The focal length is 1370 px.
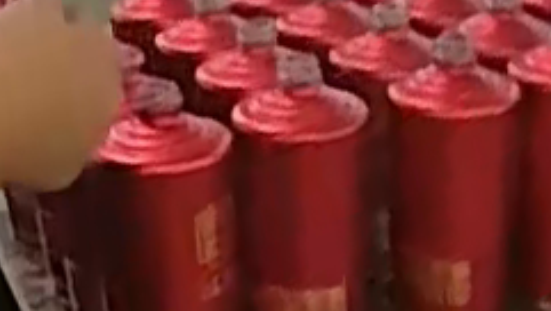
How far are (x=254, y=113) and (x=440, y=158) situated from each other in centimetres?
12.0

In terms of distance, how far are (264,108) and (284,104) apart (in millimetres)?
13

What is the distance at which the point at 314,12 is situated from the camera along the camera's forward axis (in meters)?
0.94

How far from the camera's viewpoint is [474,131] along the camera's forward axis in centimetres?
81.5

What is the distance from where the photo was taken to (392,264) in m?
0.85

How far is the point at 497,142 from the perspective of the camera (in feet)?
2.69

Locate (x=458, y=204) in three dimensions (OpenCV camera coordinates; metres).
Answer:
(0.112, 0.030, 0.836)

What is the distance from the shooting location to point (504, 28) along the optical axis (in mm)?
917

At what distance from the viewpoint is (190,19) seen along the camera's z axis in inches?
36.16

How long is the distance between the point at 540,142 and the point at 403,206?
0.10 meters

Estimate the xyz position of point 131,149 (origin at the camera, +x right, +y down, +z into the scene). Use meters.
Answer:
(-0.077, -0.003, 0.737)

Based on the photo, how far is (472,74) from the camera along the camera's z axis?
2.719 ft

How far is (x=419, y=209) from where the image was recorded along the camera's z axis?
84.7cm

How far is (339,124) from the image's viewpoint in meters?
0.80

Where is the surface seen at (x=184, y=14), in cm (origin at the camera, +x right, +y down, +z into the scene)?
(-6.3, -9.7, 94.6)

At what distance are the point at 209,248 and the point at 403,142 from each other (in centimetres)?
15.6
